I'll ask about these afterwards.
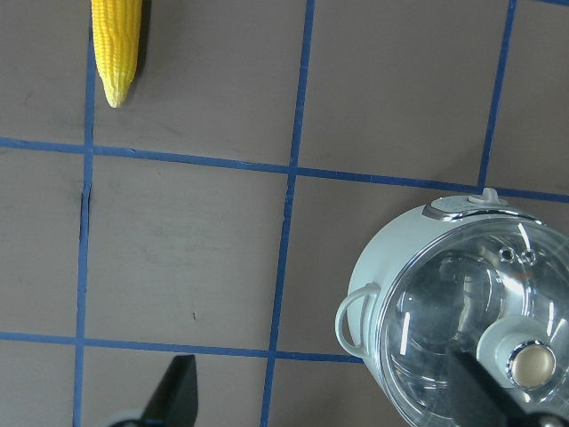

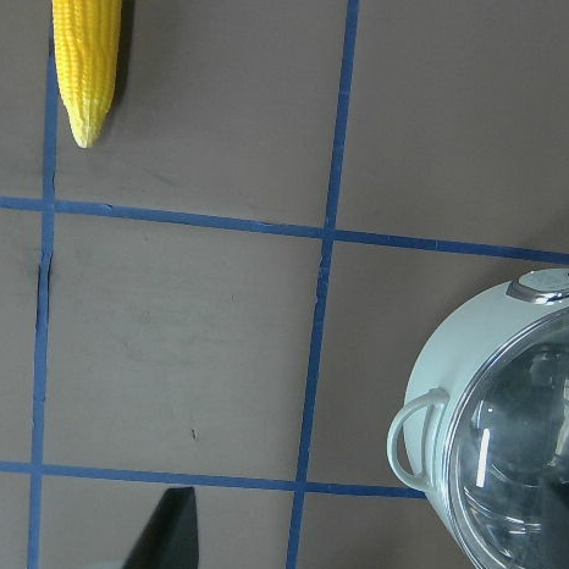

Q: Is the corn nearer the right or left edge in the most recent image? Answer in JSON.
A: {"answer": "left"}
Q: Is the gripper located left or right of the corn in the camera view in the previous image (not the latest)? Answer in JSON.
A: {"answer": "right"}
